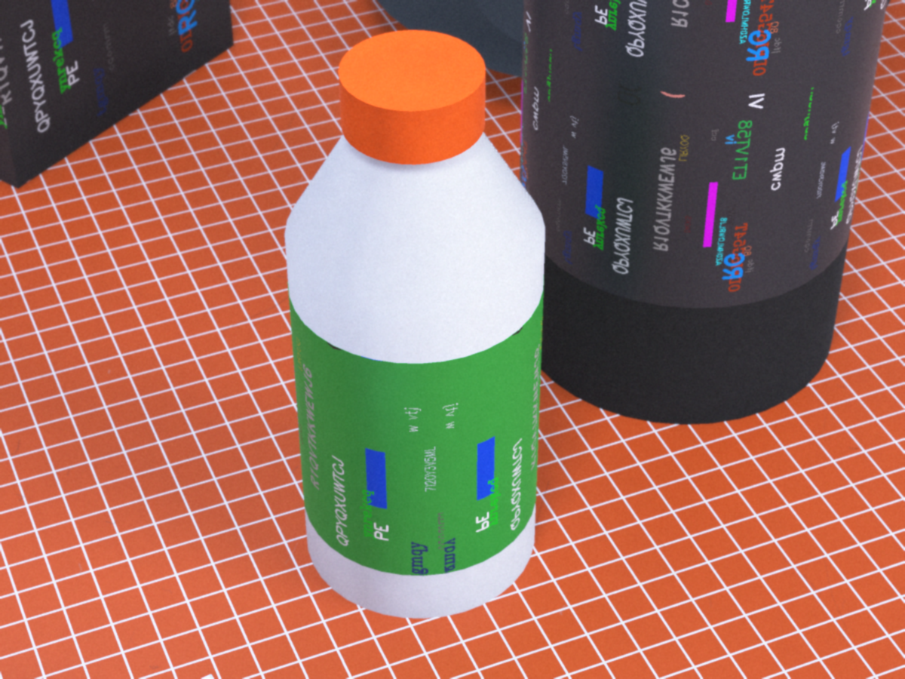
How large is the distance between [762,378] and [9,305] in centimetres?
21.1

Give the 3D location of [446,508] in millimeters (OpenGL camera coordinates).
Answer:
(-1, -38, -449)

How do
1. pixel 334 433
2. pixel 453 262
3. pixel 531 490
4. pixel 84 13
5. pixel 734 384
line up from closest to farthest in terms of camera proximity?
pixel 453 262 < pixel 334 433 < pixel 531 490 < pixel 734 384 < pixel 84 13

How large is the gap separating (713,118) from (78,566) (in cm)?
18.7

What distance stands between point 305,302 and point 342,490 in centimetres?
5.1

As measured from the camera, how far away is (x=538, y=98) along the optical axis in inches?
19.21

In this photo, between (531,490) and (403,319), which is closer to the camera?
(403,319)

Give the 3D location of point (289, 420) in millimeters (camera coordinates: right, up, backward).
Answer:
(-43, -21, -524)

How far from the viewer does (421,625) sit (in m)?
0.470

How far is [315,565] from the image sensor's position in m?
0.484

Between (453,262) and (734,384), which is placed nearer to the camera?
(453,262)

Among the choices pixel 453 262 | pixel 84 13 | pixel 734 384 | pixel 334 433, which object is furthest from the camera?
pixel 84 13

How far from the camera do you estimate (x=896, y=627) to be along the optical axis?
47.0 cm

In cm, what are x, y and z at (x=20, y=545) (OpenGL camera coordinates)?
(-10.7, -5.1, -49.0)

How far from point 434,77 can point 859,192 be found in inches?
9.22

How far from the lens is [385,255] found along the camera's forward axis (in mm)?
409

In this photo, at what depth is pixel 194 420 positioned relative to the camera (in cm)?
52.4

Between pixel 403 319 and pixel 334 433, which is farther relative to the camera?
pixel 334 433

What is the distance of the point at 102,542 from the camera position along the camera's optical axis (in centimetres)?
49.1

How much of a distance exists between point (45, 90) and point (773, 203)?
0.234 meters

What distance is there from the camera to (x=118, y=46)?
613 mm

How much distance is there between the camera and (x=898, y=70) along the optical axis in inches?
25.60

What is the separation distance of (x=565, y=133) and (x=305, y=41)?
0.671ft
